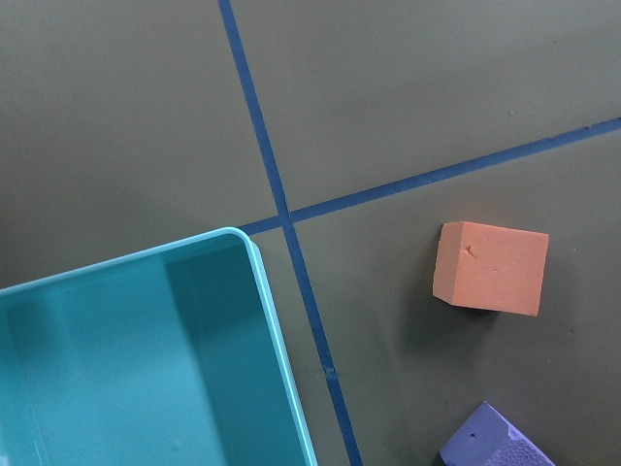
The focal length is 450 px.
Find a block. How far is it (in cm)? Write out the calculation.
Pixel: (488, 266)
Endpoints: (437, 260), (542, 274)
Span in pixels = √((542 - 437)² + (274 - 260)²) = 106 px
Real span ≈ 7.8 cm
Distance from the camera = focal length · real span / span in pixels = 450 · 7.8 / 106 = 33.1 cm
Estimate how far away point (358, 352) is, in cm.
38.3
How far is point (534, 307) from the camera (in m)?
0.325
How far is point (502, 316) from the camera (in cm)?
38.3
